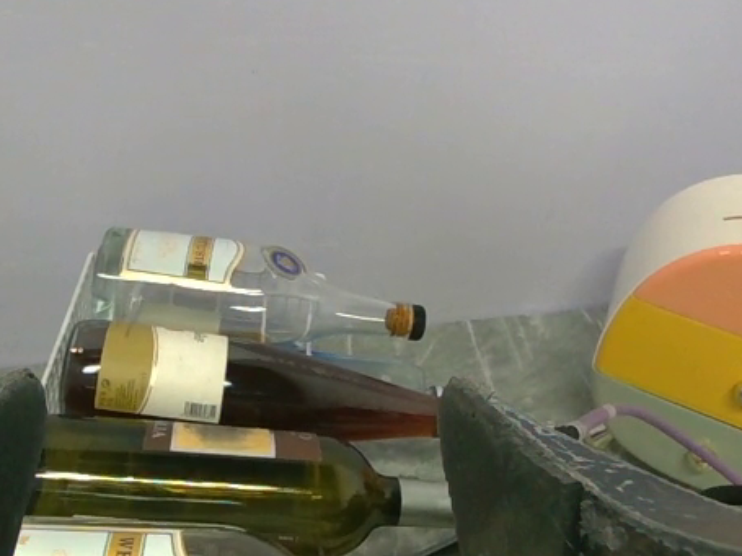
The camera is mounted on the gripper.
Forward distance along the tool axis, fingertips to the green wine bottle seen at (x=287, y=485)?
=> 3.6 in ahead.
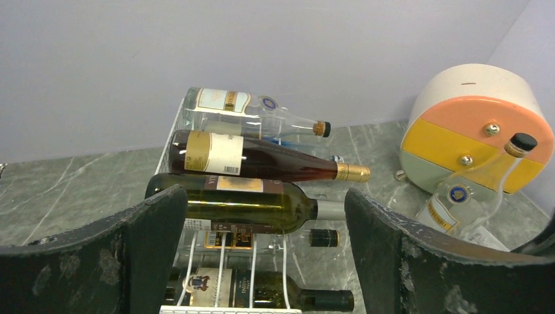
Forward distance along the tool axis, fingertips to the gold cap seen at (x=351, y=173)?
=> 7.8 in ahead.
